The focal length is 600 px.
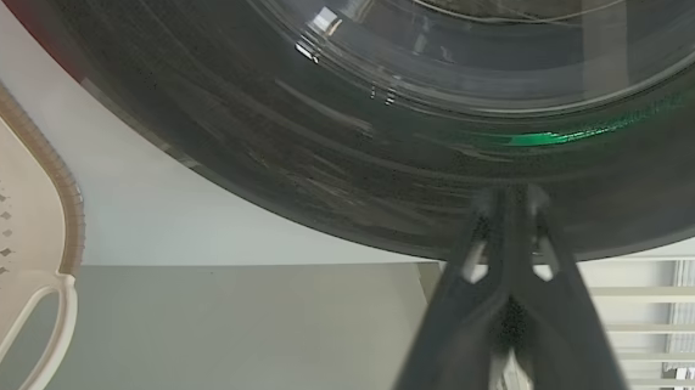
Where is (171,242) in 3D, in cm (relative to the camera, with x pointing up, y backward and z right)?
(-3.4, -51.6, -13.0)

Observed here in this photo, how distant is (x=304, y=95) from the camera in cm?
34.8

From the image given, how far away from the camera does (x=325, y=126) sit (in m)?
0.352

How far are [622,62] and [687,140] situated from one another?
5.6 cm

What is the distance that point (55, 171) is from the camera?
18.27 inches

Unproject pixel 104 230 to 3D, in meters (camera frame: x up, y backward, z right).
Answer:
(-0.024, -0.527, -0.181)

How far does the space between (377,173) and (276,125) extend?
62mm

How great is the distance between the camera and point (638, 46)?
297mm

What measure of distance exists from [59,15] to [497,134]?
0.229 metres

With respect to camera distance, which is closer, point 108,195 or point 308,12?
point 308,12

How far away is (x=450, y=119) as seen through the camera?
339mm

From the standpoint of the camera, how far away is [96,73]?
34.0 centimetres

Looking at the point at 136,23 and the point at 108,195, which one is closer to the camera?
the point at 136,23

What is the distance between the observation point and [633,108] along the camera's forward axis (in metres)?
0.302

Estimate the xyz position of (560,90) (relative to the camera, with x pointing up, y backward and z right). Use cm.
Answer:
(5.7, -31.9, 11.9)

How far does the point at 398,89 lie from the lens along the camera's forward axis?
1.132ft

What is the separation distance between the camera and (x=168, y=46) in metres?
0.331

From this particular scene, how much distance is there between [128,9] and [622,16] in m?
0.257

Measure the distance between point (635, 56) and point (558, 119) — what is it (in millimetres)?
57

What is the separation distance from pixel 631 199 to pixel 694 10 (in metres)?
0.111
